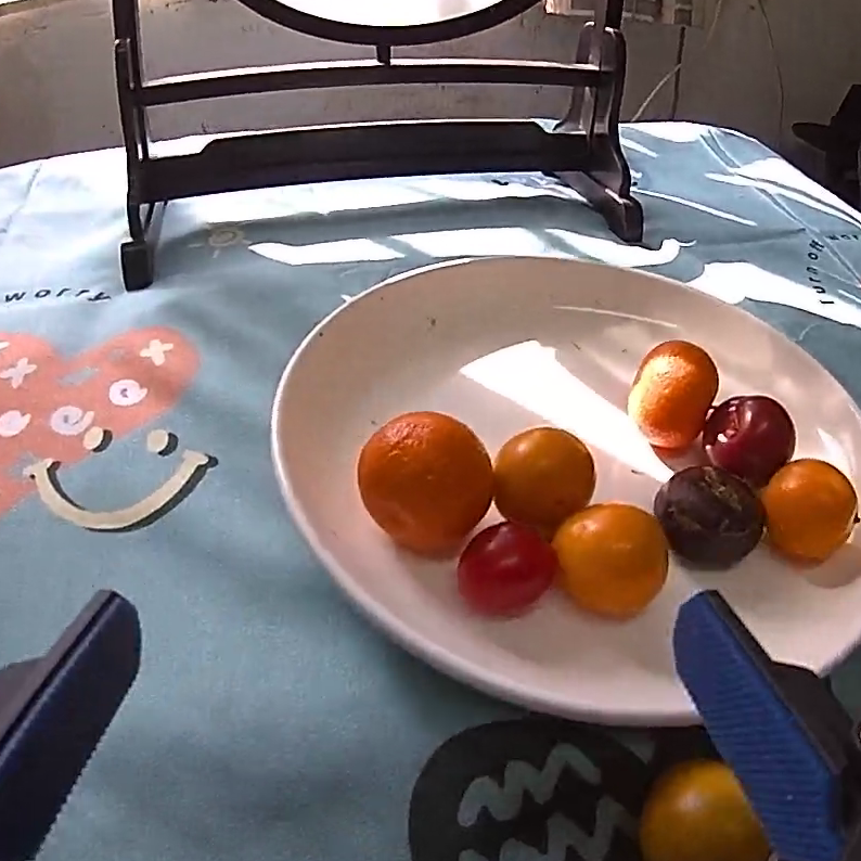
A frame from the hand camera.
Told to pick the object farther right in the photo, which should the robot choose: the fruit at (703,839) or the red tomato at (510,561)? the fruit
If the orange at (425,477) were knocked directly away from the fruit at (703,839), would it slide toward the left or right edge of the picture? left
